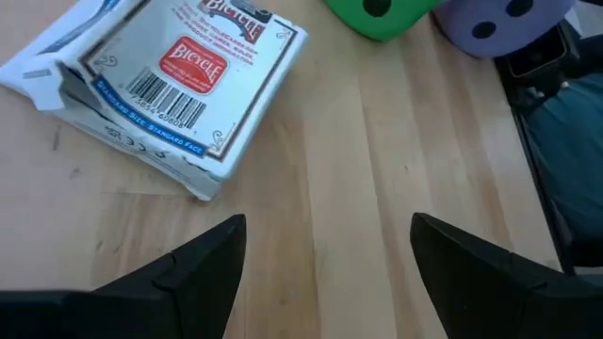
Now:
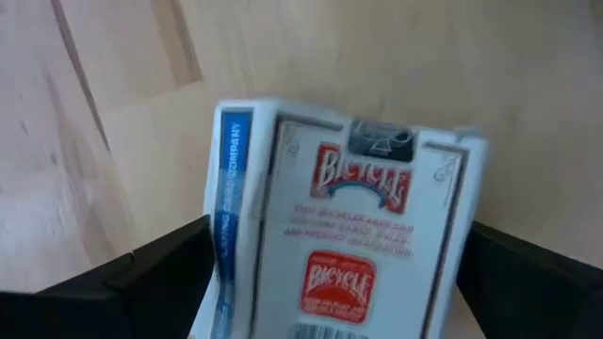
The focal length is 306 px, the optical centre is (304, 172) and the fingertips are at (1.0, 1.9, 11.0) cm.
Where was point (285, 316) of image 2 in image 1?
[143, 62]
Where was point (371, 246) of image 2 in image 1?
[228, 52]
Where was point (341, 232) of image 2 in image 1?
[210, 36]
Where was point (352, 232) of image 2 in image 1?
[218, 40]
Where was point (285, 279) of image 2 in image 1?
[156, 37]
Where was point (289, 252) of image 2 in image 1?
[168, 25]
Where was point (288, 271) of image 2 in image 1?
[161, 34]
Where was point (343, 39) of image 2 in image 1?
out of view
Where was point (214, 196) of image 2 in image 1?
out of view
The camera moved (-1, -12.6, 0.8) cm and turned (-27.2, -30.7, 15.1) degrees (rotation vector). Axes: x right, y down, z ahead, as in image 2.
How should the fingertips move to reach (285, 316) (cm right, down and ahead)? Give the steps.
In image 1: (143, 62)
Lens distortion: small
With the camera's turn undone = (143, 62) rotated by (27.2, 30.7, -15.1) degrees = (257, -78)
Disparity in y = -78 - 316 = -394 px
Pixels from centre = -78 - 172 = -250 px
Depth = (focal length * move down - pixels from centre * move ahead) / disparity = (306 * (-12.6) - (-250) * 0.8) / (-394) = (-3855.6 - (-200)) / (-394) = -3655.6 / (-394) = 9.3 cm
Right of the camera = (x - centre x) * depth / focal length = (285 - 304) * 9.3 / 306 = -0.6 cm
Down from the camera = (y - centre y) * depth / focal length = (316 - 172) * 9.3 / 306 = 4.4 cm
Offset = (right, down, depth) - fingertips = (-0.6, 4.4, 9.3) - (1.0, 1.9, 11.0) = (-1.6, 2.5, -1.7) cm
If I closed now, would that point be between the fingertips? maybe
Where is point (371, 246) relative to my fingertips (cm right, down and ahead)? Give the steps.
In image 1: (228, 52)
Lens distortion: small
With the camera's turn undone = (228, 52) rotated by (27.2, 30.7, -15.1) degrees = (336, -157)
Disparity in y = -157 - 246 = -403 px
Pixels from centre = -157 - 172 = -329 px
Depth = (focal length * move down - pixels from centre * move ahead) / disparity = (306 * (-12.6) - (-329) * 0.8) / (-403) = (-3855.6 - (-263.2)) / (-403) = -3592.4 / (-403) = 8.9 cm
Right of the camera = (x - centre x) * depth / focal length = (371 - 304) * 8.9 / 306 = 1.9 cm
Down from the camera = (y - centre y) * depth / focal length = (246 - 172) * 8.9 / 306 = 2.2 cm
Offset = (right, down, depth) - fingertips = (1.9, 2.2, 8.9) - (1.0, 1.9, 11.0) = (0.9, 0.3, -2.1) cm
If I closed now, would that point be between the fingertips? yes
